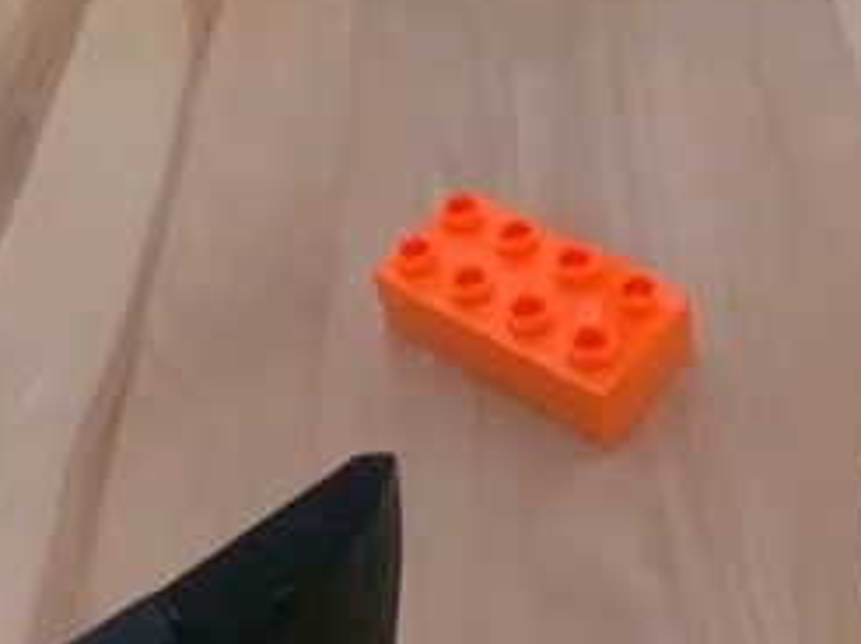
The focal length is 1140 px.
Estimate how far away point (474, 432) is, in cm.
23.6
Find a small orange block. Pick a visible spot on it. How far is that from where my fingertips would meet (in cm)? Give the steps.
Where the fingertips would meet: at (629, 501), depth: about 10.9 cm
Small orange block: at (544, 313), depth: about 22.6 cm
Forward = object depth - fingertip depth = 22.6 - 10.9 = 11.7 cm
Right of the fingertips: about -0.6 cm
Down from the fingertips: about -1.8 cm
Distance = sqrt(forward^2 + right^2 + down^2) = sqrt(11.7^2 + (-0.6)^2 + (-1.8)^2) = 11.9 cm
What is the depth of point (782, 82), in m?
0.298
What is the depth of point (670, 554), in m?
0.211
